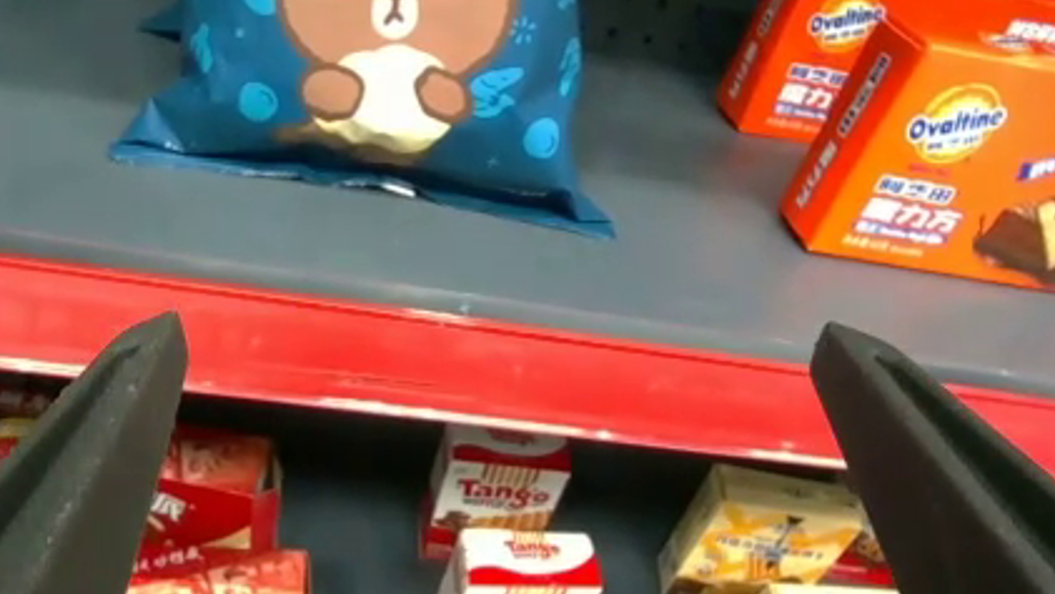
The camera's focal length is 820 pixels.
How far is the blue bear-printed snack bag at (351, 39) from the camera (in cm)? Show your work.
Real size ≈ 16.9 cm
Opposite edges: (171, 11), (579, 76)
Size in the image = sqrt((579 - 171)^2 + (76 - 11)^2) = 413 px
Distance from the camera = focal length * real size / size in the image = 820 * 16.9 / 413 = 33.6 cm
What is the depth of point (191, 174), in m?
0.336
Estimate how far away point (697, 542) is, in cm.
67.4
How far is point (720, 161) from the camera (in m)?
0.461
